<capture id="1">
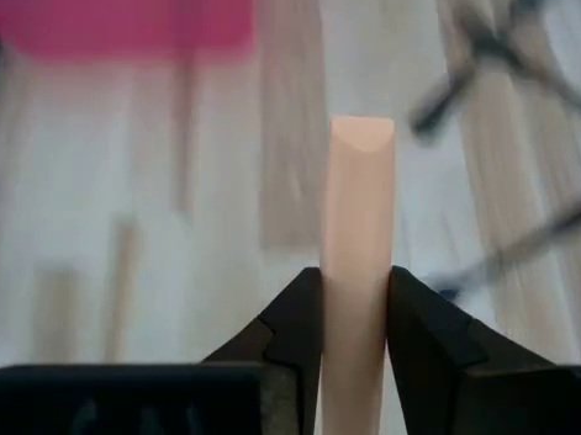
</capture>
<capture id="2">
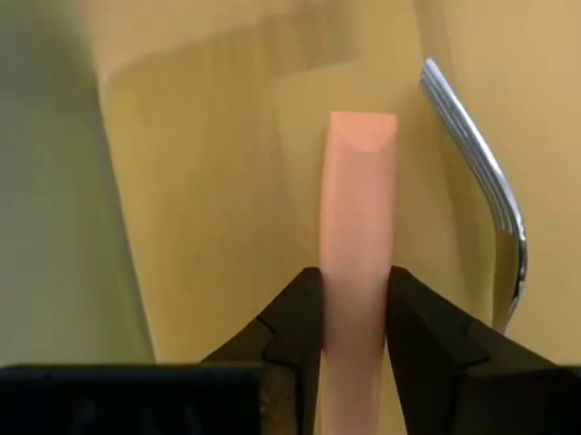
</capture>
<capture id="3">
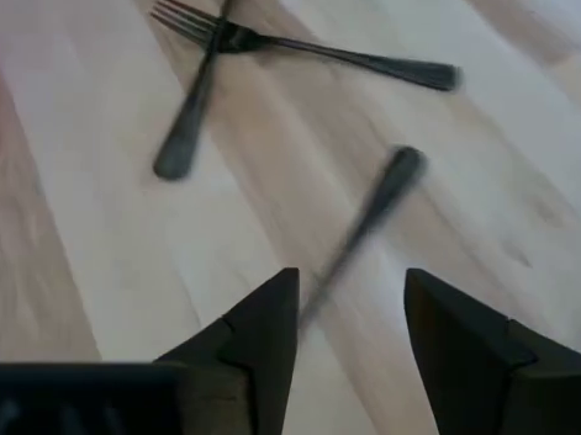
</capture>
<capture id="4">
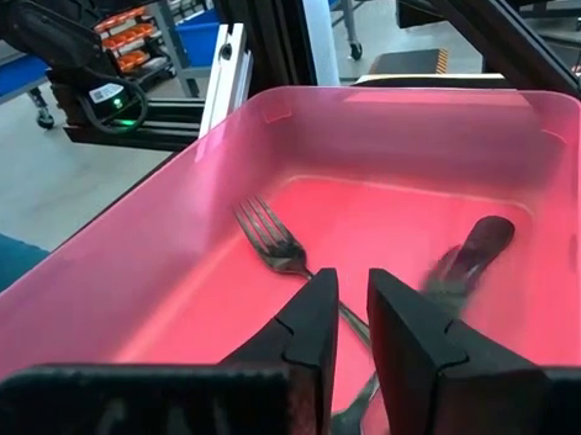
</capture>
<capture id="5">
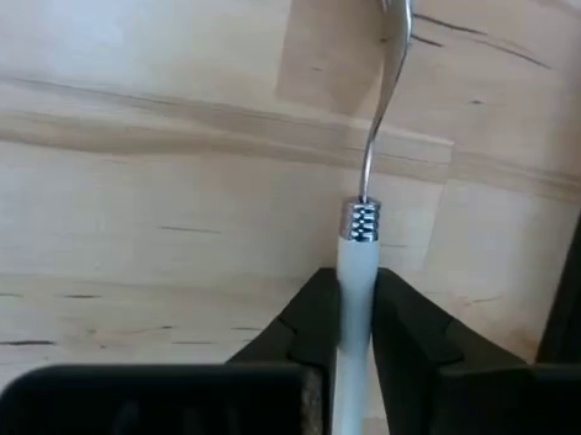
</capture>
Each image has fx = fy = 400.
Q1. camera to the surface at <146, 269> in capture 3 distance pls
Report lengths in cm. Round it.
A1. 19

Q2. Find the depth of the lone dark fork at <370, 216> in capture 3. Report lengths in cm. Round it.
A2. 19

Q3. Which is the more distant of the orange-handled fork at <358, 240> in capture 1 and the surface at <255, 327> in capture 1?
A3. orange-handled fork at <358, 240> in capture 1

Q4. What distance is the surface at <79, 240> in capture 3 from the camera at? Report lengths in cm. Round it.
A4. 20

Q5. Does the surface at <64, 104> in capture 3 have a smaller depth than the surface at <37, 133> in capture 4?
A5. Yes.

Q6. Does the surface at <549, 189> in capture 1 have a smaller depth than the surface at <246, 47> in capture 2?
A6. No.

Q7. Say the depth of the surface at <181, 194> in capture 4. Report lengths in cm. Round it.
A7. 23

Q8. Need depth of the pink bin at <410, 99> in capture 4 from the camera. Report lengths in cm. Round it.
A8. 22

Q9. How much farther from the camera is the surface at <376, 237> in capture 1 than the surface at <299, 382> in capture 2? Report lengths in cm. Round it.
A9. 3

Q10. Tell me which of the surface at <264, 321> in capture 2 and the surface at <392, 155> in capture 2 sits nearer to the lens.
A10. surface at <264, 321> in capture 2

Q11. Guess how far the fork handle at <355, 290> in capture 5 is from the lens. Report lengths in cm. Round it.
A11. 9

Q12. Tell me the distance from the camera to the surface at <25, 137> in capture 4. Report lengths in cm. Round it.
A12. 303

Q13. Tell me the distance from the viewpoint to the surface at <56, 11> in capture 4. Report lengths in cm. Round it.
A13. 37

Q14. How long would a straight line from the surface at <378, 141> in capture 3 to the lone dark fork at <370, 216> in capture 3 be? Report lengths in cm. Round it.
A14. 4

